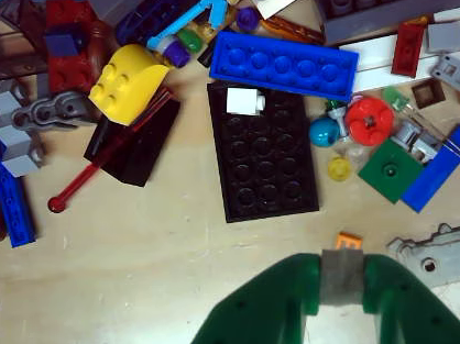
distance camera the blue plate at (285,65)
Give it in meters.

Roughly 0.190 m from the viewpoint.

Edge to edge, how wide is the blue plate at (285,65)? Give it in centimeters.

Best guess: 2.5 cm.

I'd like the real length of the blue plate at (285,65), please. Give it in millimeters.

About 70 mm, I think.

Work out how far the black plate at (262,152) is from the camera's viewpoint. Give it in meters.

Around 0.199 m.

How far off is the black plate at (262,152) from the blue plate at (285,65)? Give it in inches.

Straight line: 1.8 in.

